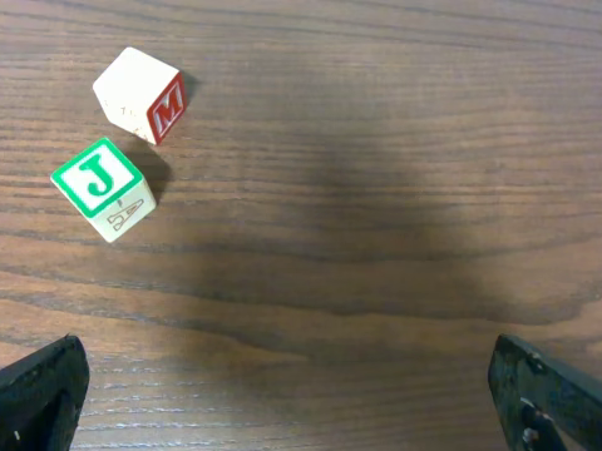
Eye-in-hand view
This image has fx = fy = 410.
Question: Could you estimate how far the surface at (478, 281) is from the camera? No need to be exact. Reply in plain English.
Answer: The surface at (478, 281) is at a depth of 0.21m.

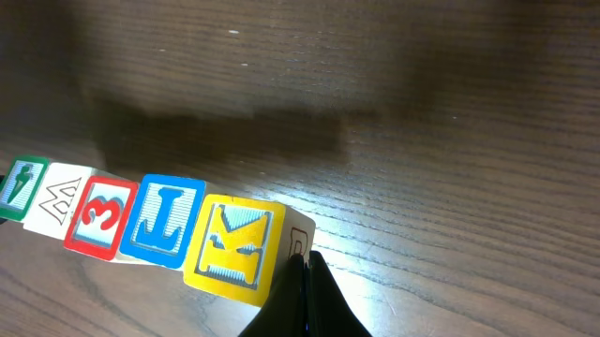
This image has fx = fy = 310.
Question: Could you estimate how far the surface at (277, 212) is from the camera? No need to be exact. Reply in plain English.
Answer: The surface at (277, 212) is at a depth of 0.09m.

